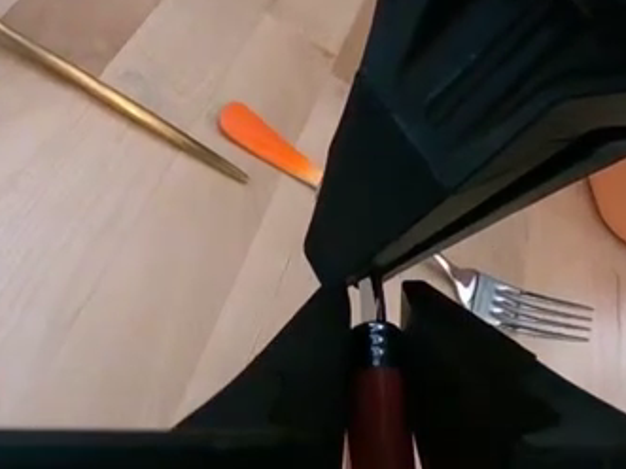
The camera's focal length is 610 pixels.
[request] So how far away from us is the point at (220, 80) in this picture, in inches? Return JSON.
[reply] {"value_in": 11.6}
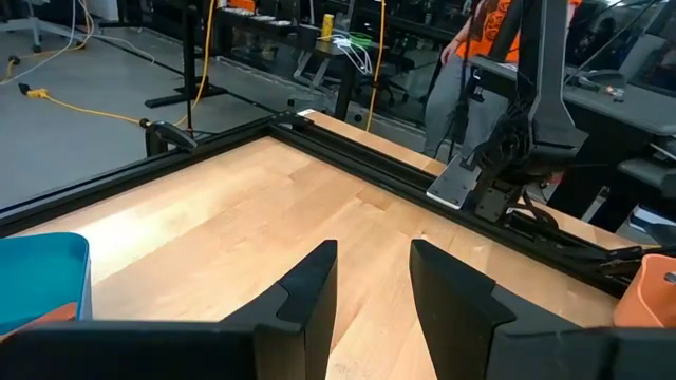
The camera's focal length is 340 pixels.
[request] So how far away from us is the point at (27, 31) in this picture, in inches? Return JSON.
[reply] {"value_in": 128.0}
